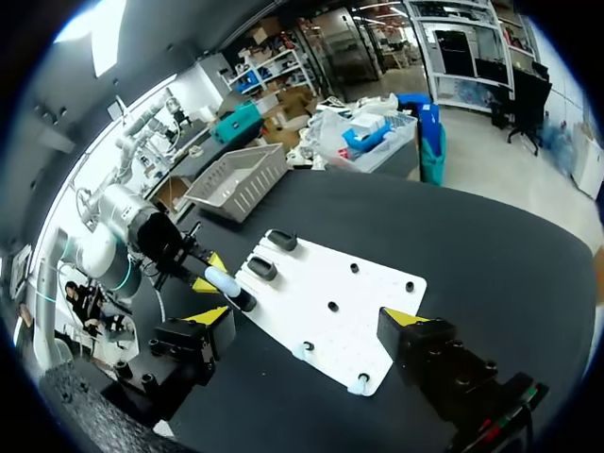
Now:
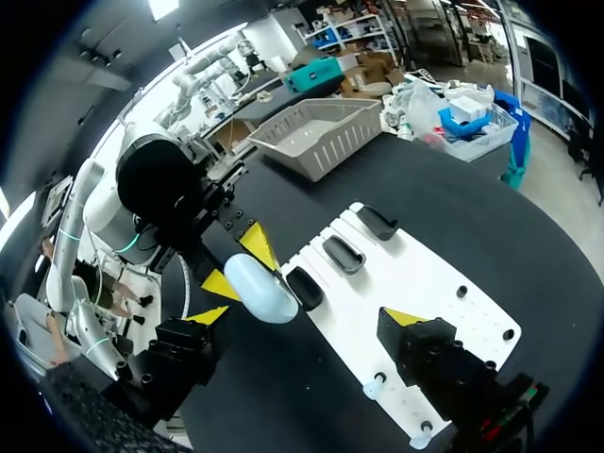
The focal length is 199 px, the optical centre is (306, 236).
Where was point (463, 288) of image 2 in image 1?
[354, 265]
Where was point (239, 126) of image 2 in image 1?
[176, 184]
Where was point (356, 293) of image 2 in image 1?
[278, 292]
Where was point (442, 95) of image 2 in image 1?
[351, 116]
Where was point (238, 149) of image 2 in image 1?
[179, 206]
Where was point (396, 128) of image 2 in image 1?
[311, 159]
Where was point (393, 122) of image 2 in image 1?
[307, 154]
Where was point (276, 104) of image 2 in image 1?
[205, 158]
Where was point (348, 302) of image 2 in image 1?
[274, 300]
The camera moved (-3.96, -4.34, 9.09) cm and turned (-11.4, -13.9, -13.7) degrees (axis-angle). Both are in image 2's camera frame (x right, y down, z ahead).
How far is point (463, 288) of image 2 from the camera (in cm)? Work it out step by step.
In image 1: (354, 265)
Lens distortion: too large to triangulate
Estimated depth ≈ 15.2 cm
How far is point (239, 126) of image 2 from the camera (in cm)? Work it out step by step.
In image 1: (176, 184)
Lens distortion: too large to triangulate
Estimated depth ≈ 257.2 cm
